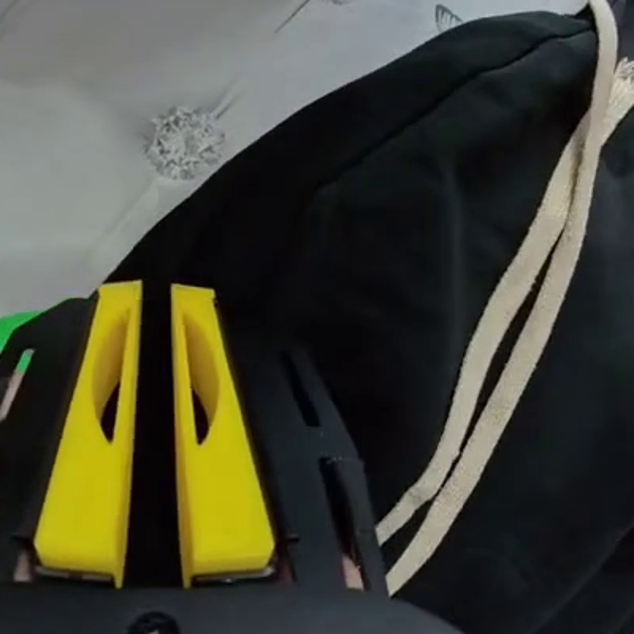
the spot at pixel column 439, row 10 vs the spot at pixel column 263, row 2 depth delta = 32 millimetres
the spot at pixel column 357, row 0 vs the spot at pixel column 75, row 241 depth delta = 33 millimetres
the spot at pixel column 341, row 45 vs the spot at pixel column 162, row 5 depth delta = 29 millimetres
the spot at pixel column 210, row 87 depth estimate = 197 millimetres
